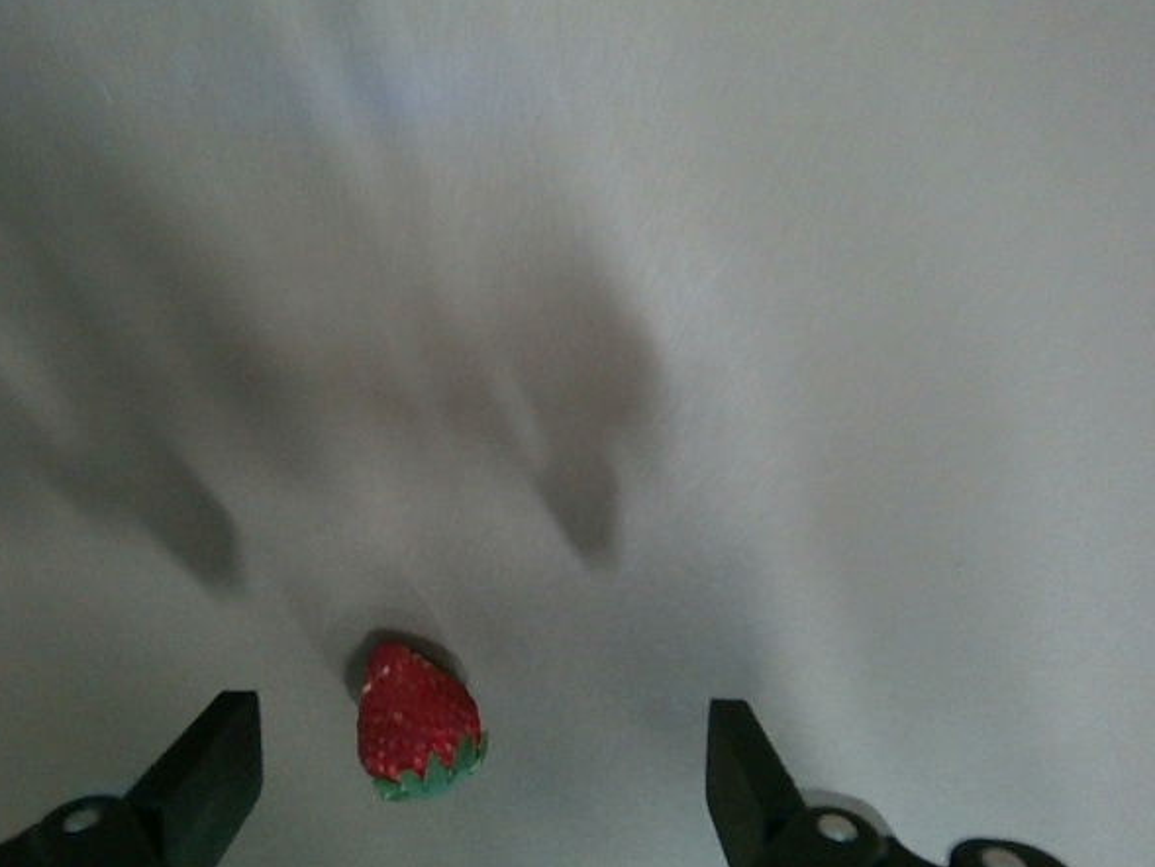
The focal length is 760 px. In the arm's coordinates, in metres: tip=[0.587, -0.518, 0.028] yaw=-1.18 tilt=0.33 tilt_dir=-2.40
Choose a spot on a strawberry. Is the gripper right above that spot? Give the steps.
Strawberry: at (420, 734)
Spot straight below the gripper: (477, 650)
Gap right in the picture ≈ -0.014 m
Gap up in the picture ≈ -0.003 m
Picture right, in the arm's axes = (cos(yaw), sin(yaw)) = (cos(-1.18), sin(-1.18)) = (0.381, -0.925)
Picture up, in the arm's axes = (-sin(yaw), cos(yaw)) = (0.925, 0.381)
Move = gap right * picture right + gap up * picture up = -0.014 * (0.381, -0.925) + (-0.003) * (0.925, 0.381) = (-0.008, 0.012) m
New position = tip + move = (0.587, -0.518) + (-0.008, 0.012) = (0.579, -0.506) m
Length of the move = sqrt((-0.008)^2 + 0.012^2) = 0.014 m
Lined up (within 0.02 m)? 0.014 < 0.02, so yes
